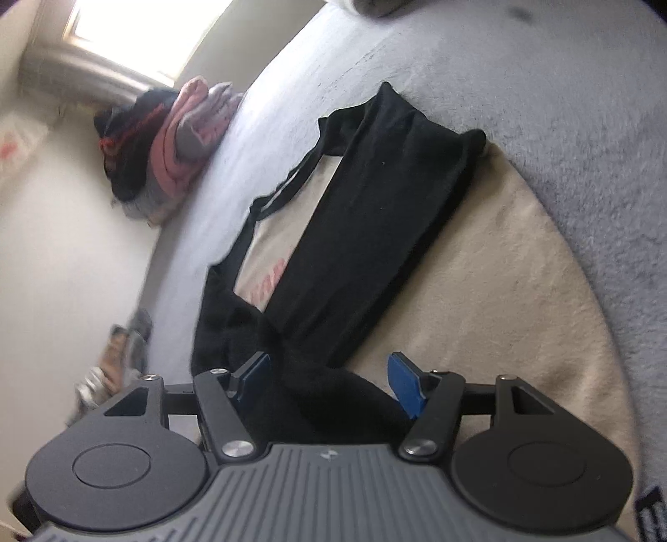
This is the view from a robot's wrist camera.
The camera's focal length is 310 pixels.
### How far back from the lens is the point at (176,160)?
1016 mm.

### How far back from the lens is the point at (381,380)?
162 mm.

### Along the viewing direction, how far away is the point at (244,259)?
373 mm.

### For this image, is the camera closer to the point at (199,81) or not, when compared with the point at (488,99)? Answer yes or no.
No.

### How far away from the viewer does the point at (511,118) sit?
153 mm.

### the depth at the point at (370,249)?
205 mm.

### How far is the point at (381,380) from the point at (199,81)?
1434 mm.

